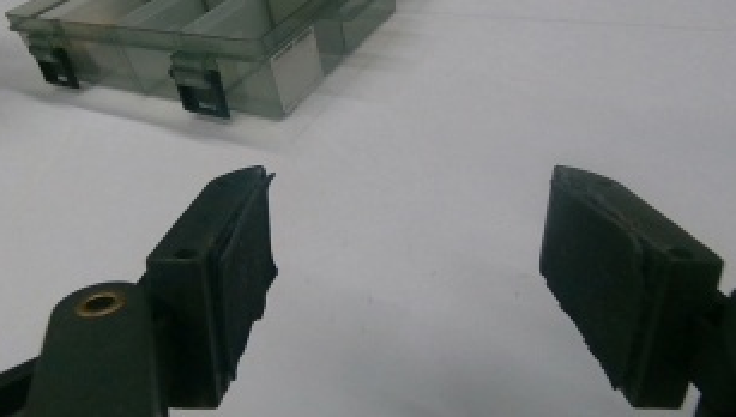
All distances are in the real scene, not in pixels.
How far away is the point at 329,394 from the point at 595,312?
0.082 m

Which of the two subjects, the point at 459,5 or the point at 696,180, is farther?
the point at 459,5

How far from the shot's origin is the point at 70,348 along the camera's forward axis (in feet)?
0.199

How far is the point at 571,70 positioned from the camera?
241 mm

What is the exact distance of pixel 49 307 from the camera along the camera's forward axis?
18.2 centimetres

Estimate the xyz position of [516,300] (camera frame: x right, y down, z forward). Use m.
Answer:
(0.044, 0.027, 0.155)

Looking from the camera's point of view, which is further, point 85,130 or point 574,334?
point 85,130

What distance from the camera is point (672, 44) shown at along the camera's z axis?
245 mm

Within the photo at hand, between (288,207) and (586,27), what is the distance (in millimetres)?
185

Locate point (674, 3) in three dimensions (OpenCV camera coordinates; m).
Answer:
(0.163, -0.109, 0.273)

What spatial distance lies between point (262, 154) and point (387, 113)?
59mm

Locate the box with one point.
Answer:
[219,17]

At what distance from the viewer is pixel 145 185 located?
0.226 m

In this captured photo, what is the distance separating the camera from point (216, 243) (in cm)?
7.5

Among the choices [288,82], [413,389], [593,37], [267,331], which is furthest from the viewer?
[593,37]

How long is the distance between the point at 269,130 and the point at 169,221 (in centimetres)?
6.4

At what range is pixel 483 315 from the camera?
0.154 metres

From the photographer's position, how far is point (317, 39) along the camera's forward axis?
0.250 m
